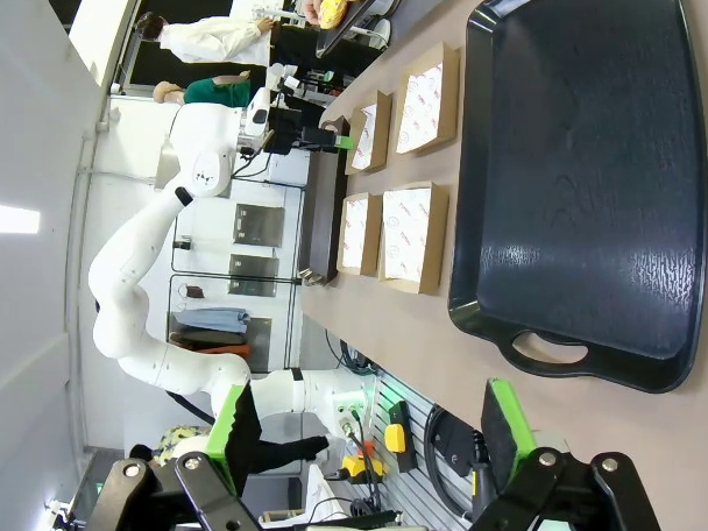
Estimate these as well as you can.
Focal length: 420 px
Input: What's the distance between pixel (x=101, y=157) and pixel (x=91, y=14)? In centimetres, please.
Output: Estimated: 146.5 centimetres.
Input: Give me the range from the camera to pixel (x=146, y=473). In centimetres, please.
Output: The depth is 8.3 centimetres.
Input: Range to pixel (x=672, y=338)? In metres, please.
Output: Its depth is about 0.224 metres.
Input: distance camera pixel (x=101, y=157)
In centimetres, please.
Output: Roughly 344.0 centimetres from the viewpoint.
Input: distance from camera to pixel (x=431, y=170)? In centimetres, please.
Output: The camera is 56.5 centimetres from pixel (x=431, y=170).
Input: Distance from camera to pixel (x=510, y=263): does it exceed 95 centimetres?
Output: no
